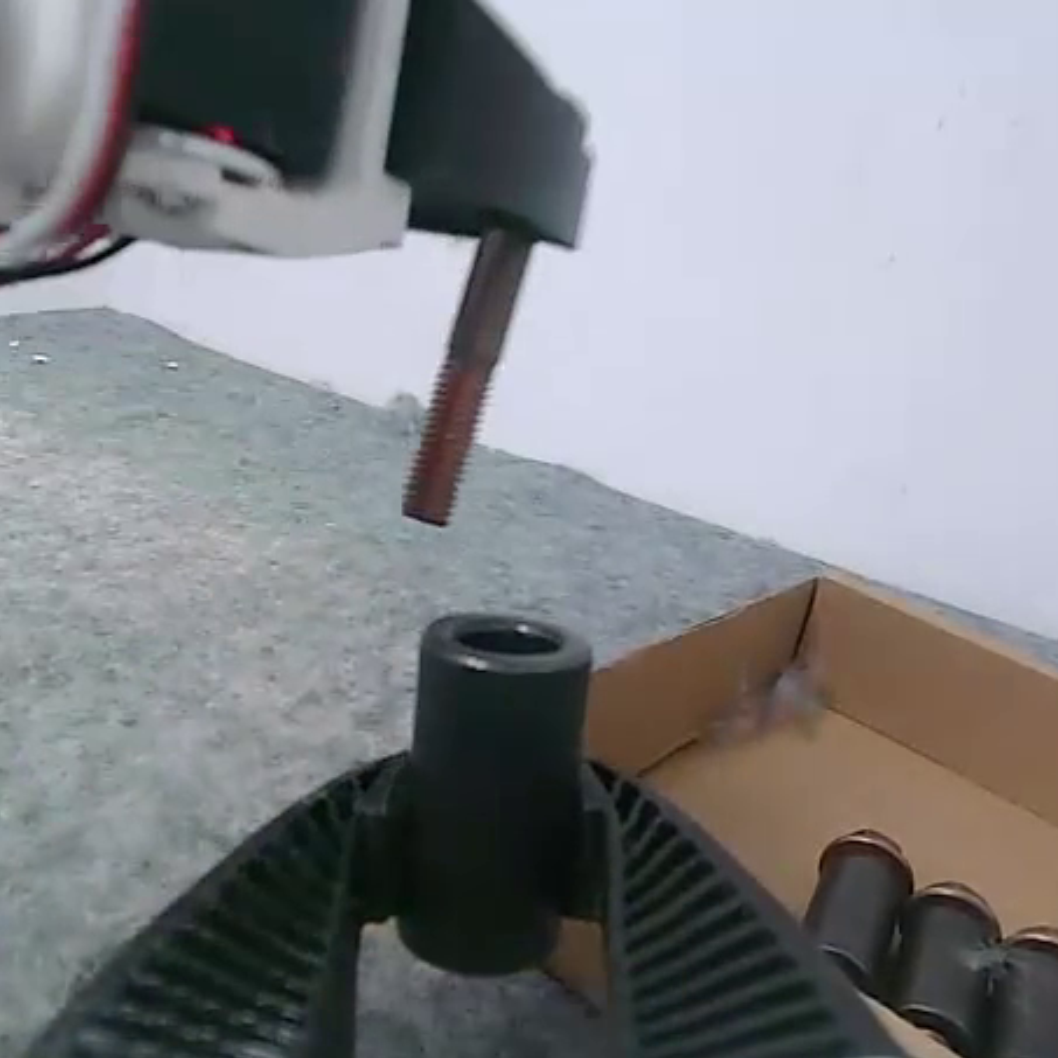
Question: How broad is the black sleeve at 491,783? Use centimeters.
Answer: approx. 1.9 cm

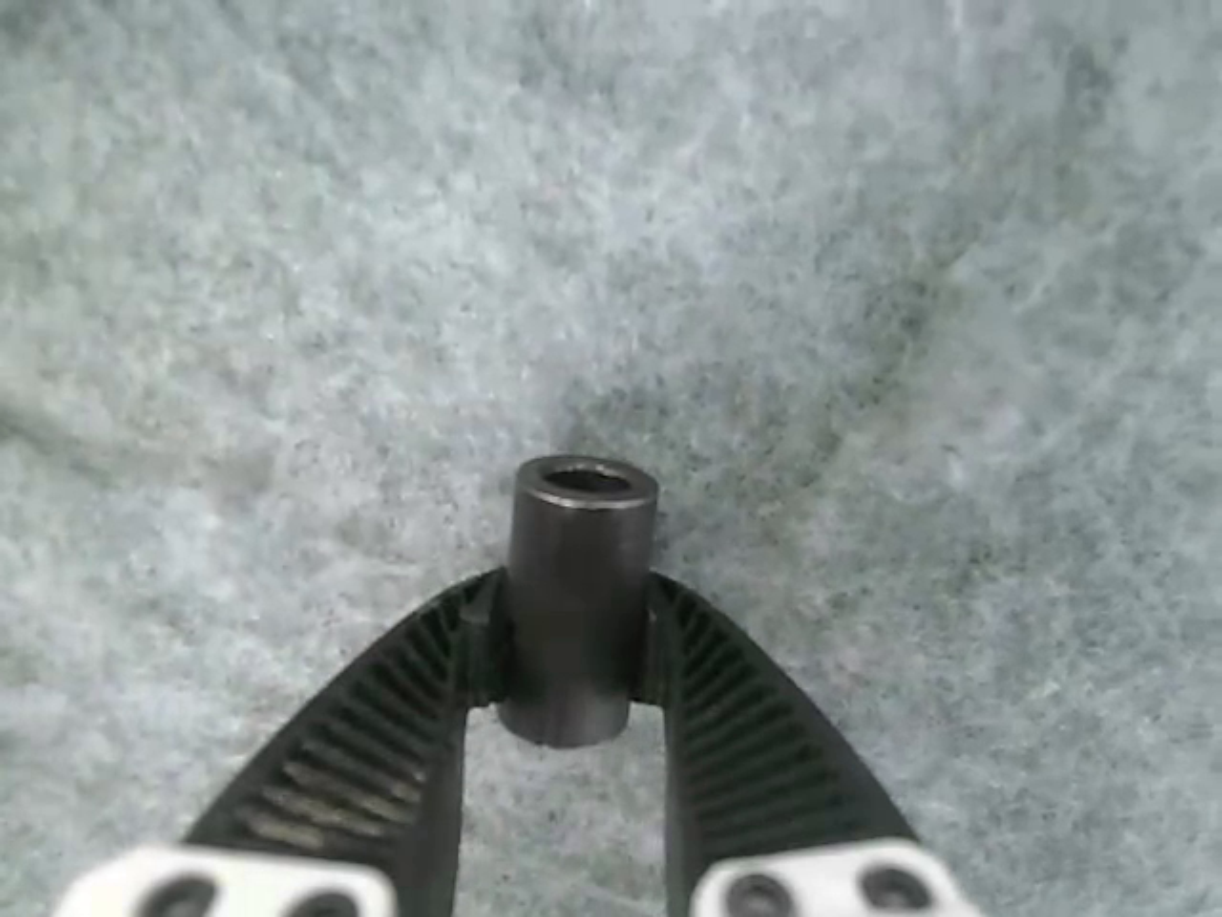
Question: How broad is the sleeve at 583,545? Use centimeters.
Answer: approx. 1.8 cm

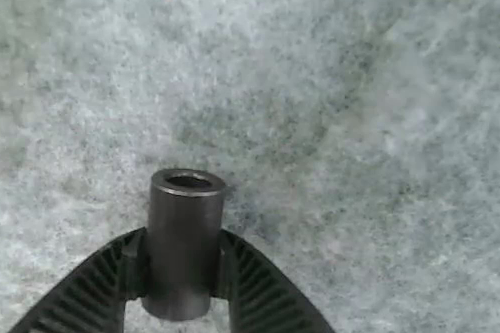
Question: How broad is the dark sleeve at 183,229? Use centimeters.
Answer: approx. 1.8 cm

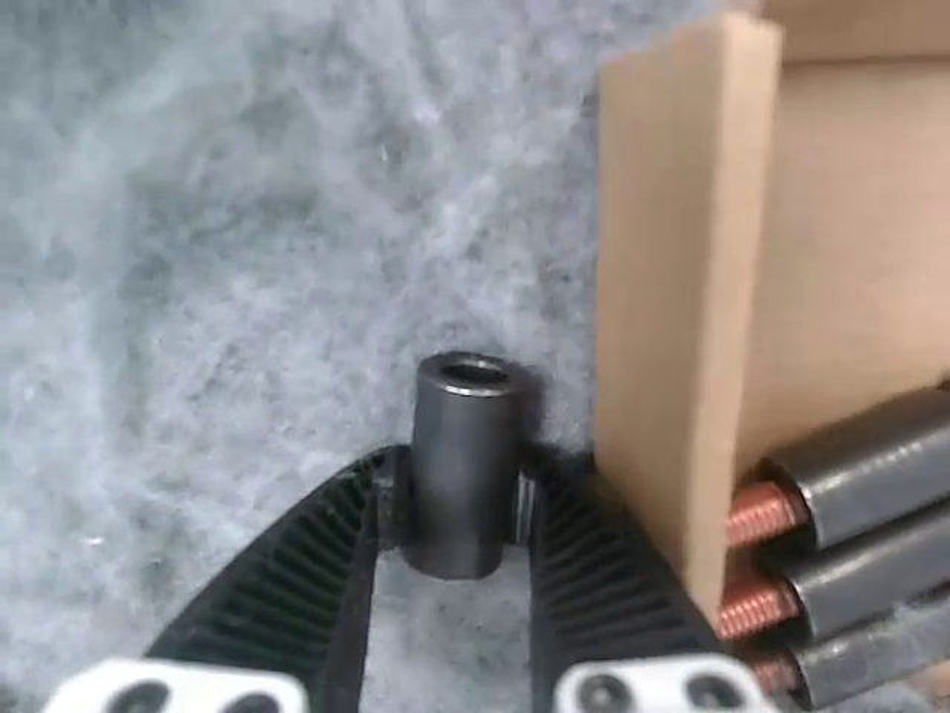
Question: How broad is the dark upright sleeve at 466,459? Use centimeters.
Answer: approx. 1.8 cm

